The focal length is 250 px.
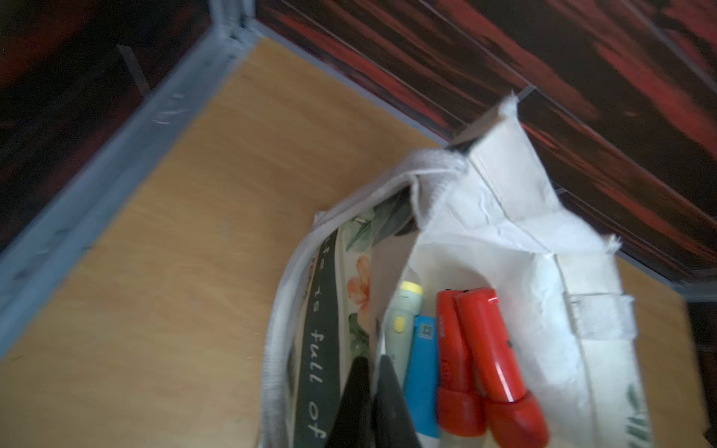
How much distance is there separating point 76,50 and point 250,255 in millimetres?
246

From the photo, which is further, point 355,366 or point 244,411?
point 244,411

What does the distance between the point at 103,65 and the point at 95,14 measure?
0.151ft

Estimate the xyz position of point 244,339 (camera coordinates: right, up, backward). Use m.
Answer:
(-0.135, -0.120, -0.280)

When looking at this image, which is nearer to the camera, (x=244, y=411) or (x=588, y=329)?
(x=588, y=329)

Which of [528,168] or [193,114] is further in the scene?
[193,114]

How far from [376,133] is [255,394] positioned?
15.34 inches

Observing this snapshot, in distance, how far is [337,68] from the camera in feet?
1.447

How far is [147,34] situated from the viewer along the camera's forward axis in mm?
304

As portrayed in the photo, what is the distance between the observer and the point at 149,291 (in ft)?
0.860

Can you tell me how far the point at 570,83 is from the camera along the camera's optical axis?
13.65 inches

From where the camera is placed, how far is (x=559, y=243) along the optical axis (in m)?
0.194

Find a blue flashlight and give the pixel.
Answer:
(423, 361)

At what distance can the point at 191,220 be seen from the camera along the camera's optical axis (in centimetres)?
29.6

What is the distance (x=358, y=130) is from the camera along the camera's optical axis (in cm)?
43.0

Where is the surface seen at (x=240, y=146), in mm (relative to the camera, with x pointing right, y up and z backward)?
(-171, 101, -345)

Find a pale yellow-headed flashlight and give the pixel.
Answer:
(402, 318)

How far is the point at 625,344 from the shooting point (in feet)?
0.627

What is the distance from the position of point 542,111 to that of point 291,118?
390mm
